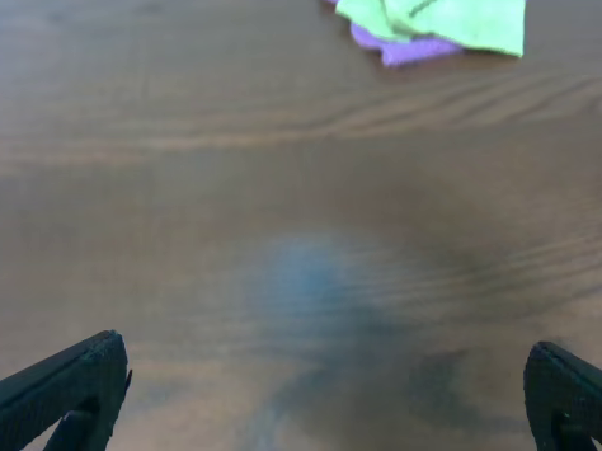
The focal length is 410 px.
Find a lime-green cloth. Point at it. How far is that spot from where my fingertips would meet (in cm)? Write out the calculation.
Where the fingertips would meet: at (323, 371), depth ≈ 9.5 cm
Lime-green cloth: at (478, 19), depth ≈ 38.5 cm
Forward = object depth − fingertip depth = 38.5 − 9.5 = 29.0 cm
Right of the fingertips ≈ 14.5 cm
Down from the fingertips ≈ -22.4 cm
Total distance = √(forward² + right² + down²) = √(29.0² + 14.5² + (-22.4)²) = 39.4 cm
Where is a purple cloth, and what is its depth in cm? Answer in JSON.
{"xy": [424, 48], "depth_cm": 38.1}
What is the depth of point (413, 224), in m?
0.28
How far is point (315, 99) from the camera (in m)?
0.36
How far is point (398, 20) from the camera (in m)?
0.39
